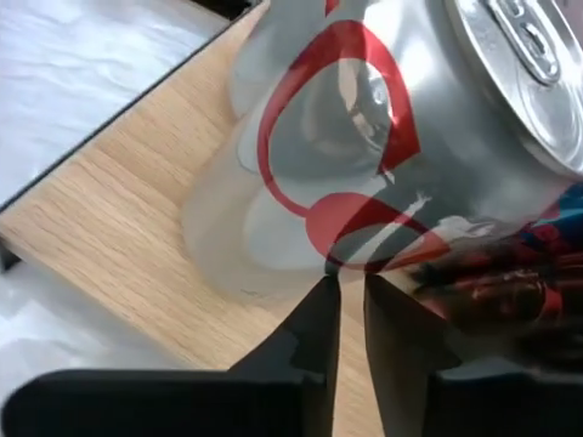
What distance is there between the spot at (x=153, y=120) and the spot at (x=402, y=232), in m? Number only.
0.118

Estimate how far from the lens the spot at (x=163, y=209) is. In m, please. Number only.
0.153

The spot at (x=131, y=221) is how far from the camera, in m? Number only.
0.145

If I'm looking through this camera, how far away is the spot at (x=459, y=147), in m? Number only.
0.071

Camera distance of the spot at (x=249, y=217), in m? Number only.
0.113

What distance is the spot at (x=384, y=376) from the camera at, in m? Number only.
0.079

